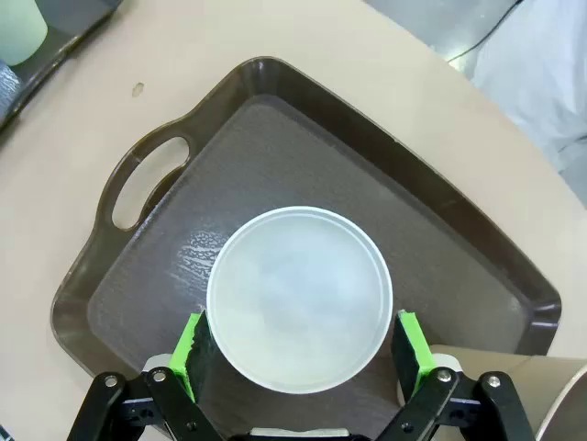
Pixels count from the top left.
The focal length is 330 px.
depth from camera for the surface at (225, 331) Maybe 0.19 m.
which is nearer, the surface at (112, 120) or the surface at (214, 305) I'd say the surface at (214, 305).
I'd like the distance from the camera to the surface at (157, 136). Looks like 0.23 m.
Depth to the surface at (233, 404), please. I'd estimate 0.23 m.
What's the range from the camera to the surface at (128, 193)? 0.23 m from the camera.
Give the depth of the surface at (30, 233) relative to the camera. Approximately 0.23 m.
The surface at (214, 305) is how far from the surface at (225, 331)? It's about 0.02 m.
